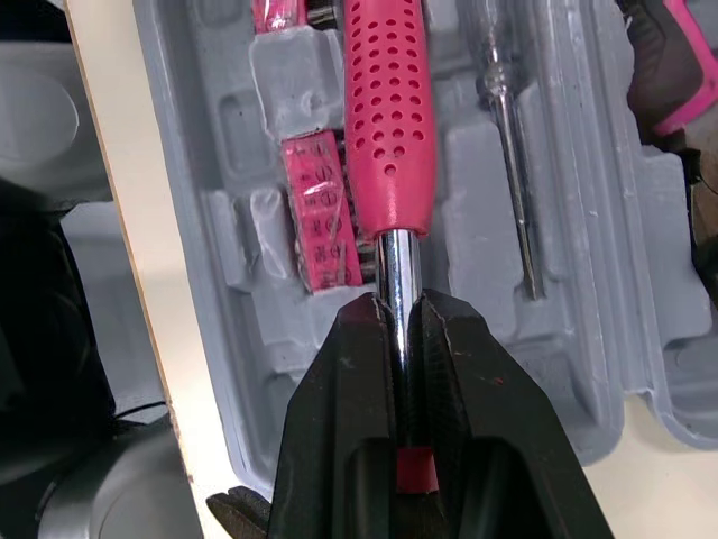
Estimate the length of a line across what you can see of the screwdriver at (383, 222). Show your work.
Physical size ≈ 1.7 cm
Edge pixels: (359, 224), (430, 221)
Apparent size = sqrt((430 - 359)^2 + (224 - 221)^2) = 71 px
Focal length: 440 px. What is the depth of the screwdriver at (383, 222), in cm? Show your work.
Distance = focal length * physical size / apparent size = 440 * 1.7 / 71 = 10.5 cm
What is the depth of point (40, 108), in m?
0.227
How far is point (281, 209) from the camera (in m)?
0.135
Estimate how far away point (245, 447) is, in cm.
13.6
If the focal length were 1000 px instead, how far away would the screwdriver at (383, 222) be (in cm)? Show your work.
Distance = focal length * physical size / apparent size = 1000 * 1.7 / 71 = 23.9 cm
